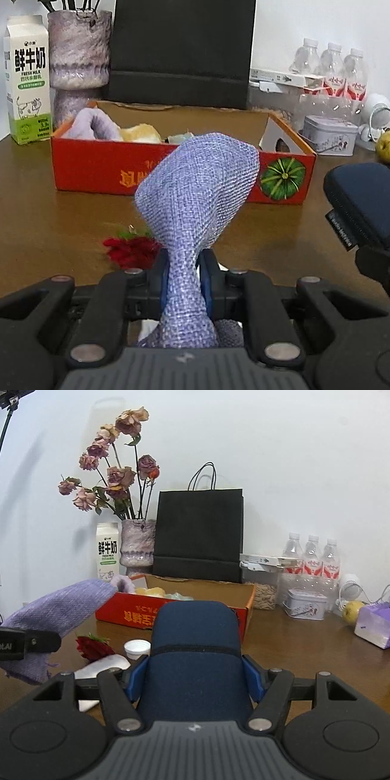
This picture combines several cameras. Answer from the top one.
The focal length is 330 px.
Prompt: what is distance between the purple cloth seen at (x=195, y=190) and the point at (x=268, y=262)
I need it in centimetres.
Response: 18.9

Prompt: Give me the depth of the purple cloth seen at (x=195, y=190). I need it in centimetres.
Response: 15.0

Prompt: The point at (x=350, y=59) and the point at (x=289, y=157): which one is nearer to the camera?
Response: point at (x=289, y=157)

